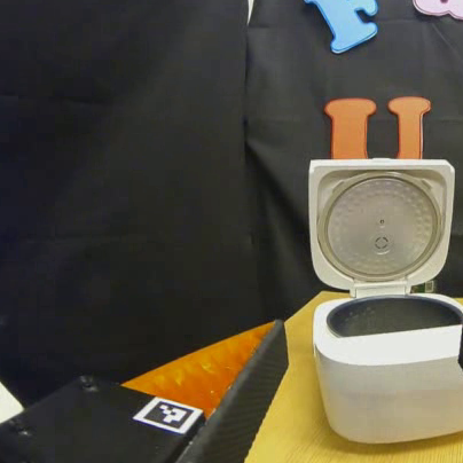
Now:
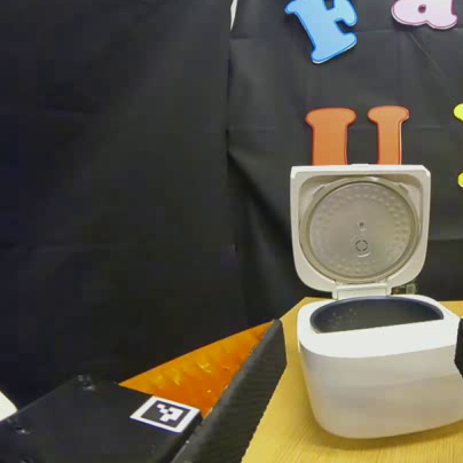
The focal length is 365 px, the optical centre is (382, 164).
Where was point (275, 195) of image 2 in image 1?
[294, 187]
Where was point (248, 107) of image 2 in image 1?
[266, 97]
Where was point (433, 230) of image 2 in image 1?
[456, 226]
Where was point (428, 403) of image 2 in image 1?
[443, 408]
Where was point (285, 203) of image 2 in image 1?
[304, 198]
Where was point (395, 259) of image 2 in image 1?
[416, 257]
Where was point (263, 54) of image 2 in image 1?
[281, 44]
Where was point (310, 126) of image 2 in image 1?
[329, 117]
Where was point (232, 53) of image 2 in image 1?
[250, 43]
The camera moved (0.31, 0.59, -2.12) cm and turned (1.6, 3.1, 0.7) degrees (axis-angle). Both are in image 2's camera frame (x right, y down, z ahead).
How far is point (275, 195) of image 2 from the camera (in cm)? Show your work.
In image 1: (294, 187)
Lens distortion: too large to triangulate
Depth ≈ 106.9 cm
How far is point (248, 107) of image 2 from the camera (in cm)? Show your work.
In image 1: (266, 97)
Lens distortion: too large to triangulate
Depth ≈ 109.2 cm
